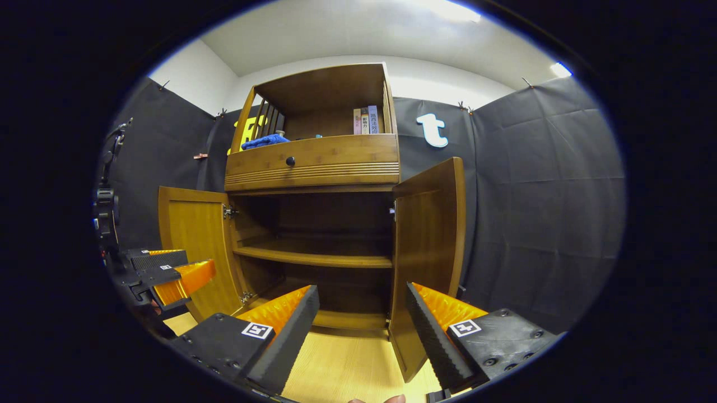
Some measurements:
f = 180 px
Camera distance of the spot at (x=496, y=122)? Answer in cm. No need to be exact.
79cm.
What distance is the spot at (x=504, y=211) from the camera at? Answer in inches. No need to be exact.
31in.
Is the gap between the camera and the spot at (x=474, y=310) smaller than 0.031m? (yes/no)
No.
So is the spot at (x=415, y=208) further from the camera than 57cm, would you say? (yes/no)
No.
